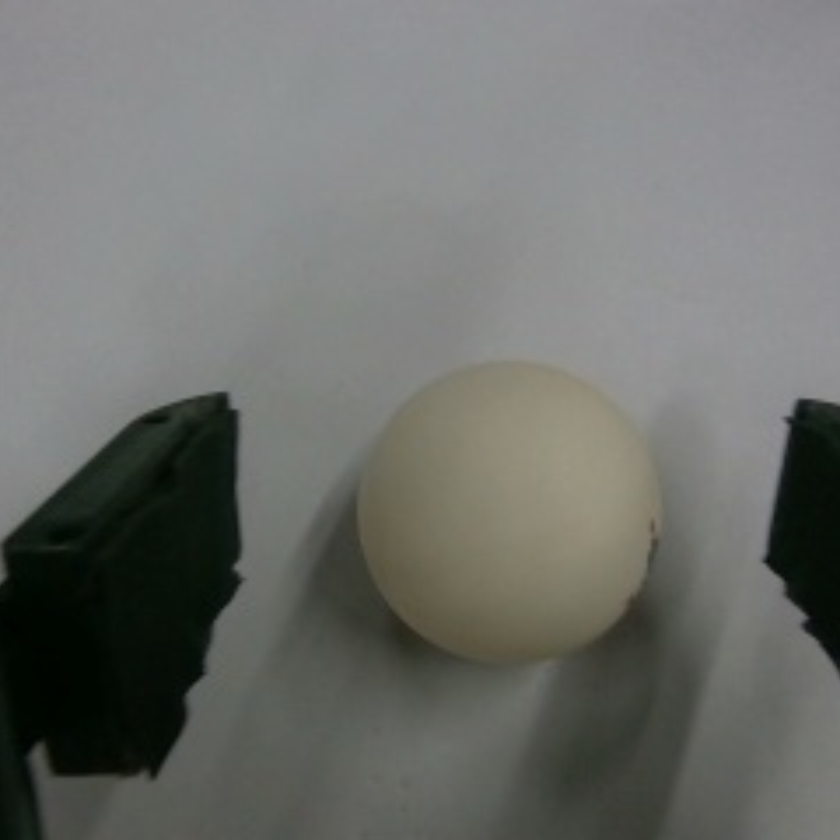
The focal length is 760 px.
Input: How wide does the cream ball at x=509, y=512 measure? Roughly is fine.
Output: roughly 4 centimetres
Input: How far away does the cream ball at x=509, y=512 sit from the point where this was shot? Roughly is fine.
Output: roughly 8 centimetres
